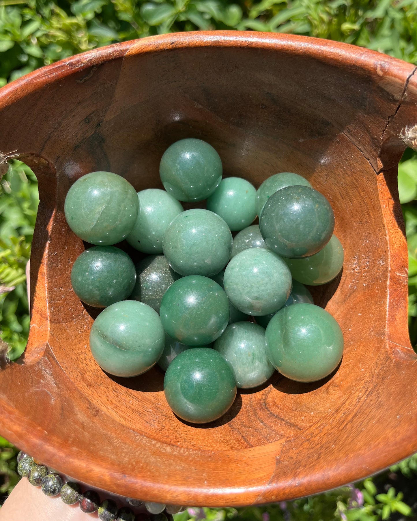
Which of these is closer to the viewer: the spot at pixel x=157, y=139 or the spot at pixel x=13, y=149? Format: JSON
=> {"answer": "spot at pixel x=13, y=149"}
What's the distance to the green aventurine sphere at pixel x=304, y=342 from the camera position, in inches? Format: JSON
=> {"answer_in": 9.9}
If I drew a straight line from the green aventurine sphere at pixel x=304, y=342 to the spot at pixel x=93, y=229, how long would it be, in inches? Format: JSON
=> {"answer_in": 3.7}
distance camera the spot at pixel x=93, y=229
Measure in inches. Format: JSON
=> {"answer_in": 10.1}
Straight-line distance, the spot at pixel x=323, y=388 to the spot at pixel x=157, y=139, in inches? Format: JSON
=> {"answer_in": 5.1}
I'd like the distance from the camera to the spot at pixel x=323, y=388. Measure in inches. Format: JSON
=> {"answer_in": 10.2}
